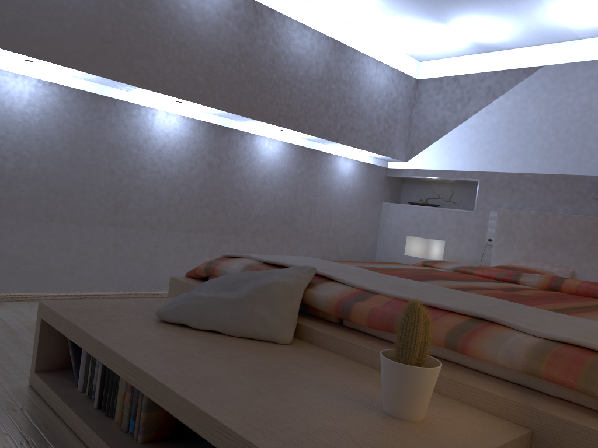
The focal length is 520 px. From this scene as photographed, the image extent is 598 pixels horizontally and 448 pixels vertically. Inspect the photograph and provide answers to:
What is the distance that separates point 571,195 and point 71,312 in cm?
374

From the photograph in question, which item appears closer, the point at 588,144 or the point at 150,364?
the point at 150,364

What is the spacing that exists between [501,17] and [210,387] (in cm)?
370

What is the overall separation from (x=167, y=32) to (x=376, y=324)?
248 cm

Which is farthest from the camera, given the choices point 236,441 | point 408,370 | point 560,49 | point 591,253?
point 560,49

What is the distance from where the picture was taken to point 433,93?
5022 mm

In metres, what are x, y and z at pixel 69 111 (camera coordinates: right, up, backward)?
(-1.39, 0.68, -3.14)

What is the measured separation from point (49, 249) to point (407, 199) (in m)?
3.58

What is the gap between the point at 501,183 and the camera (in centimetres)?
446

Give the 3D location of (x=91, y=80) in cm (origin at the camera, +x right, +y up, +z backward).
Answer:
(-127, 88, -316)

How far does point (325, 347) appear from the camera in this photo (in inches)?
67.4

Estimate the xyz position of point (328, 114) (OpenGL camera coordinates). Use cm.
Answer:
(25, 92, -435)

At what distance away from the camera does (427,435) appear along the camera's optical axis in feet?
3.64

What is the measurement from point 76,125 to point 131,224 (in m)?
0.72

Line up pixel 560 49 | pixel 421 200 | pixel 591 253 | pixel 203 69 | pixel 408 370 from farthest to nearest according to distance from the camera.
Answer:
pixel 421 200
pixel 560 49
pixel 591 253
pixel 203 69
pixel 408 370

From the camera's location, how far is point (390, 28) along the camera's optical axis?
4.37 meters

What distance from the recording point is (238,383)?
127 centimetres

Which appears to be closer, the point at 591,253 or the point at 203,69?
the point at 203,69

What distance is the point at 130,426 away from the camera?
1460mm

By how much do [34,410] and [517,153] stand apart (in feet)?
13.2

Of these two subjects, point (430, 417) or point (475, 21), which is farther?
point (475, 21)

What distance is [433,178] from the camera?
494 centimetres

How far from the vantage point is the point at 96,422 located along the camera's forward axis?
1.51m
